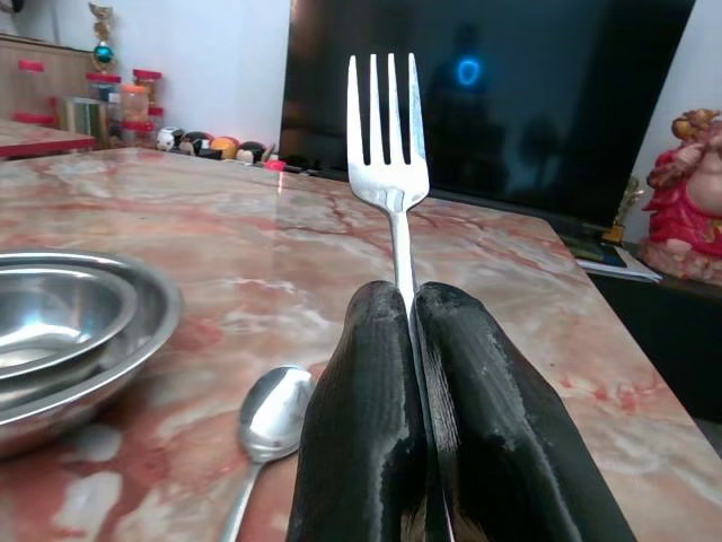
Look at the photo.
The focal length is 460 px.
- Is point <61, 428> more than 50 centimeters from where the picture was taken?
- No
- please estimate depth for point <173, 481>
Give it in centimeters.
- 20.2 centimeters from the camera.
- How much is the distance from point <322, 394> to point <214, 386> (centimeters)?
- About 21.9 centimeters apart.
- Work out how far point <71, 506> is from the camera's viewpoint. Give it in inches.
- It's about 7.3 inches away.
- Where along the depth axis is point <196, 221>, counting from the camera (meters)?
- Its depth is about 0.548 meters.
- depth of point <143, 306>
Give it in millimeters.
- Depth: 266 millimeters.
